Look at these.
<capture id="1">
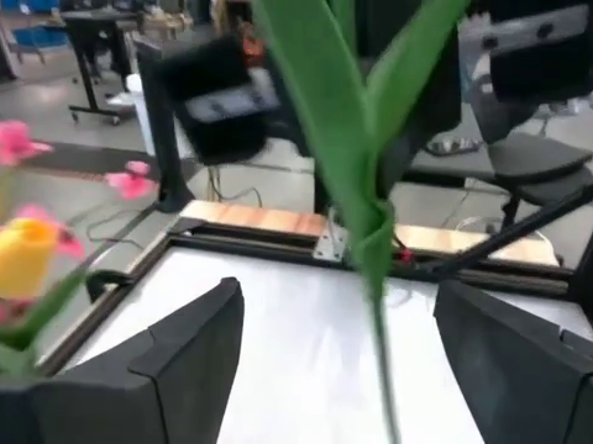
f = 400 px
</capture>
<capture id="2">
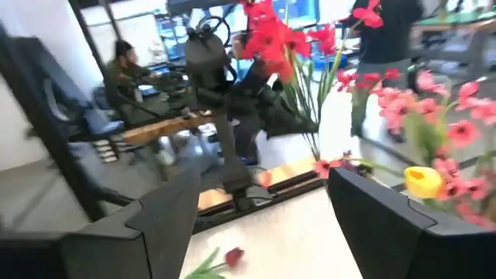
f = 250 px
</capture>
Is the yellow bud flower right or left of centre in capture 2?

Right.

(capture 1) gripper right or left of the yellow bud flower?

Right.

